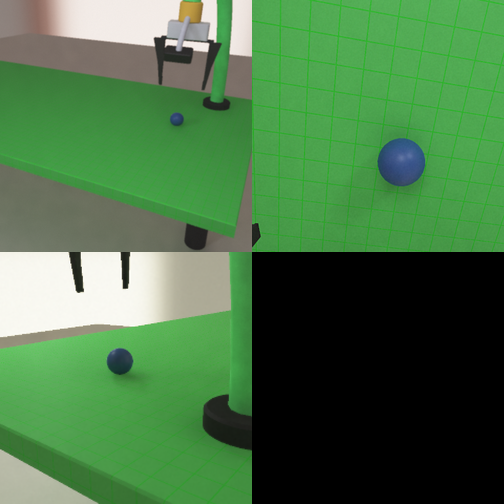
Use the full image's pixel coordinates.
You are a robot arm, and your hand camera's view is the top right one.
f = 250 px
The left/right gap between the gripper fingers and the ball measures 0.3 centimetres right.
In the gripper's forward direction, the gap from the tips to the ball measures 8.5 centimetres.
